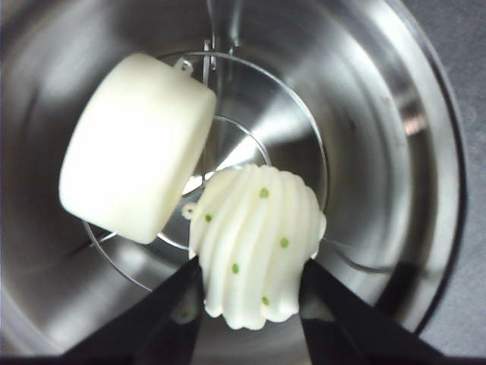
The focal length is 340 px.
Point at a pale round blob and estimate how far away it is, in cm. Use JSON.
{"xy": [257, 218], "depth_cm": 10.9}
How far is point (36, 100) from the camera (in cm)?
12.3
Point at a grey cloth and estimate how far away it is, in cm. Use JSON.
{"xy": [452, 23], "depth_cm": 21.7}
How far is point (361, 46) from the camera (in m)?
0.117
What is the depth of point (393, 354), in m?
0.066
